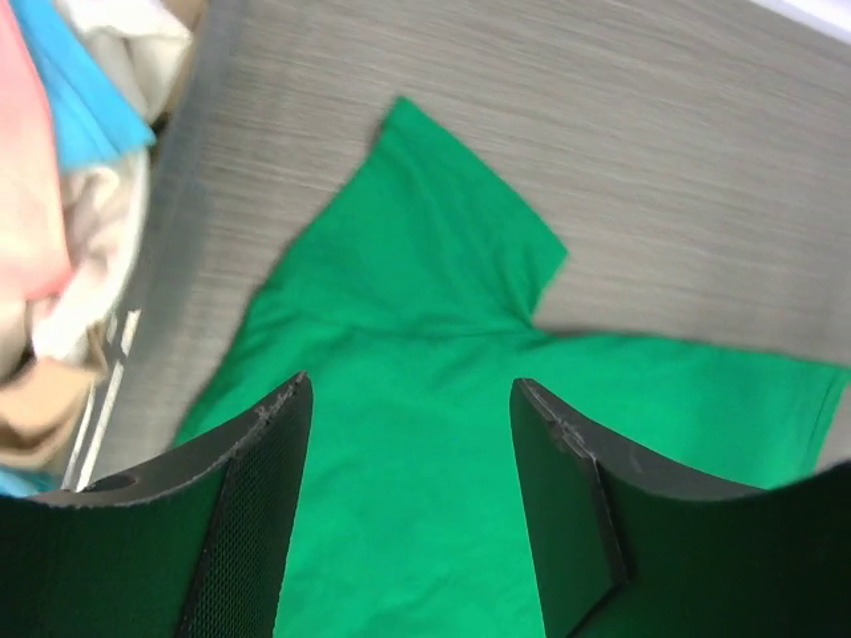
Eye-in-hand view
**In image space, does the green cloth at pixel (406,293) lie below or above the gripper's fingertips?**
above

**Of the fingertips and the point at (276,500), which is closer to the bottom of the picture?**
the point at (276,500)

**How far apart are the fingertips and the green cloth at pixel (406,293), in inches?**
8.4in

